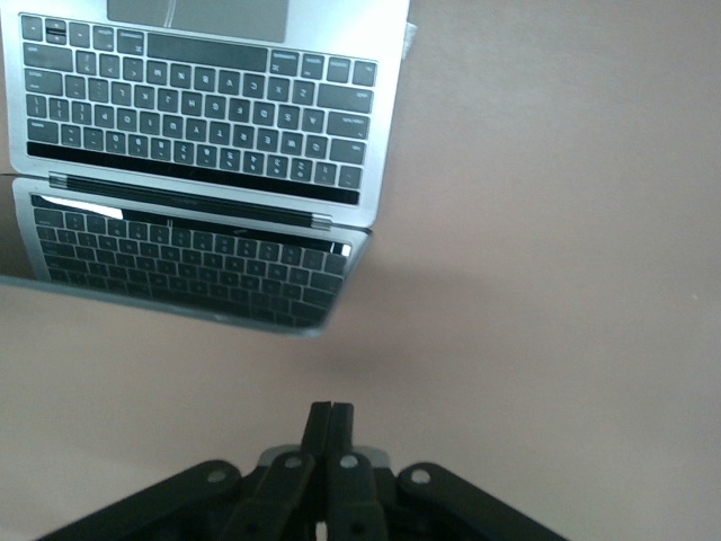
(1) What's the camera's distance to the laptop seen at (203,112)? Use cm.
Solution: 32.9
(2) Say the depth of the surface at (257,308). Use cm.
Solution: 19.8
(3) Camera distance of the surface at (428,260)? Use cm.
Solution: 34.6
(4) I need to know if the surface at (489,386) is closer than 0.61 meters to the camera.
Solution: Yes.
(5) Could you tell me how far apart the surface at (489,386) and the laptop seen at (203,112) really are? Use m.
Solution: 0.316
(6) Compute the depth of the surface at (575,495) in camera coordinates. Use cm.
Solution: 38.2
